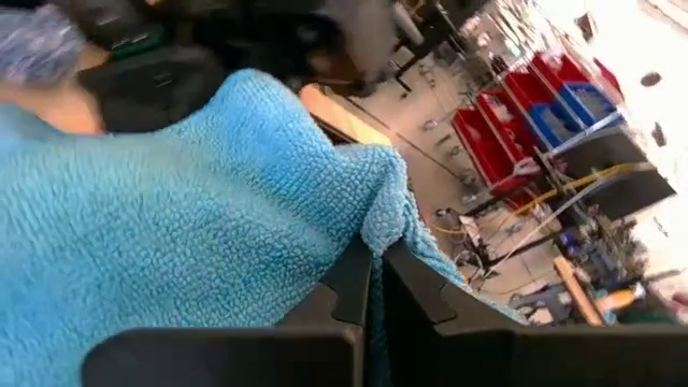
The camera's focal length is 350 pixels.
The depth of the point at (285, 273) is 10 cm.
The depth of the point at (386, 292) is 9 cm.
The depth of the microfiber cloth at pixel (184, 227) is 10 cm.
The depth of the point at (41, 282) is 9 cm.
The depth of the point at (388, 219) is 9 cm.
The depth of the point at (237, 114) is 11 cm.
